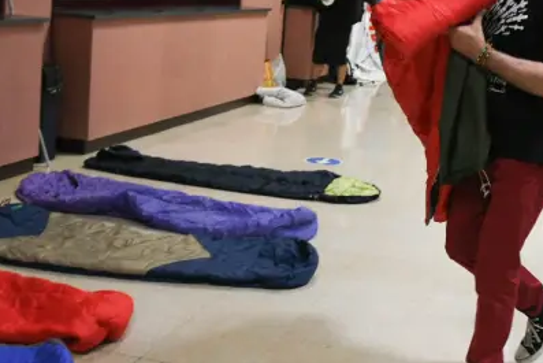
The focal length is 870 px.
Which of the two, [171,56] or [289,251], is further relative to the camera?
[171,56]

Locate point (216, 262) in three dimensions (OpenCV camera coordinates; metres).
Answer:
(-0.22, 0.33, 3.81)

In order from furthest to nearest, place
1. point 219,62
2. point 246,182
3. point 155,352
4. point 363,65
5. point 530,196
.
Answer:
point 363,65 > point 219,62 > point 246,182 > point 155,352 > point 530,196

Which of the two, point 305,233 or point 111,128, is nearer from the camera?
point 305,233

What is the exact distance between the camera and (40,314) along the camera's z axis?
10.4 feet

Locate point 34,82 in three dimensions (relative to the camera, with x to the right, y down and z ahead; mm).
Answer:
(-1342, -580, 5323)

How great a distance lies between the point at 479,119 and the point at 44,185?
9.71 ft

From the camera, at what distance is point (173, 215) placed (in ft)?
14.3

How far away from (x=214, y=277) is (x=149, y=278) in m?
0.26

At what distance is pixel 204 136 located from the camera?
22.6ft

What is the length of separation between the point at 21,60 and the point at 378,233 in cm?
225

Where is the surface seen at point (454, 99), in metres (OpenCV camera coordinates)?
(0.52, -0.23, 2.43)

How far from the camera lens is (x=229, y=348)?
3.12 m

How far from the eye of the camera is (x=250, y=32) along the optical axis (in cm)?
829

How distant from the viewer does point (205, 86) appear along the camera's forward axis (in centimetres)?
754

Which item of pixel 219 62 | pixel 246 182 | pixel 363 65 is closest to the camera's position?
pixel 246 182

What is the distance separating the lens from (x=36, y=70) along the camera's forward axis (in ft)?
17.5

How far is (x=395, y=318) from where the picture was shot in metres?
3.41

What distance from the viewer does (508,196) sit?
2446 millimetres

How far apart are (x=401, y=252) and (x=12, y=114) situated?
2.38 meters

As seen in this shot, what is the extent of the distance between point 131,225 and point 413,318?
5.14 feet

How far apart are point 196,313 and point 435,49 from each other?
4.81ft

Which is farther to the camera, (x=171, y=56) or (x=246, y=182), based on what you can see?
(x=171, y=56)
